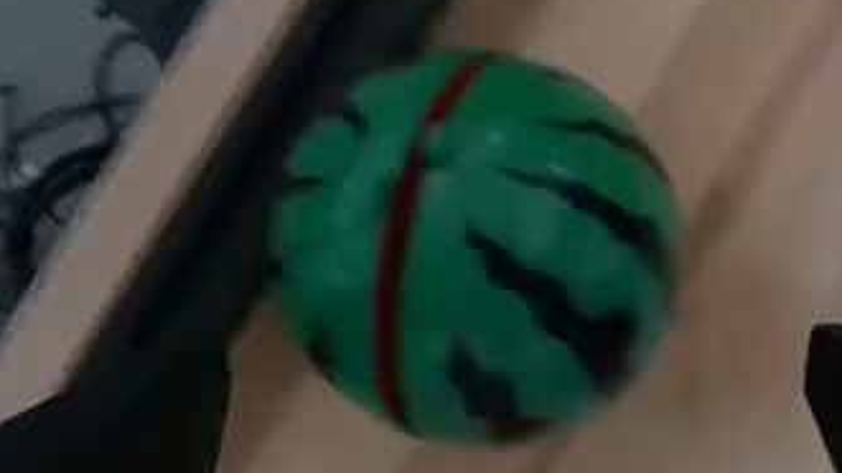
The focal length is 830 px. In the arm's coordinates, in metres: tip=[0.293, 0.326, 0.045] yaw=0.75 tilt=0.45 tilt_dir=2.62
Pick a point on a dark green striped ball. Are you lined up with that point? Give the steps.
Dark green striped ball: at (476, 245)
Where the gripper would land: (526, 370)
Offset right in the image: about -0.006 m
Offset up in the image: about 0.016 m
Image right, in the arm's axes = (cos(yaw), sin(yaw)) = (cos(0.75), sin(0.75)) = (0.732, 0.682)
Image up, in the arm's axes = (-sin(yaw), cos(yaw)) = (-0.682, 0.732)
Move = offset right * image right + offset up * image up = -0.006 * (0.732, 0.682) + 0.016 * (-0.682, 0.732) = (-0.015, 0.008) m
Goal = tip + move = (0.293, 0.326) + (-0.015, 0.008) = (0.278, 0.334) m
Distance to move = sqrt((-0.015)^2 + 0.008^2) = 0.017 m
Lined up (within 0.02 m)? 0.017 < 0.02, so yes
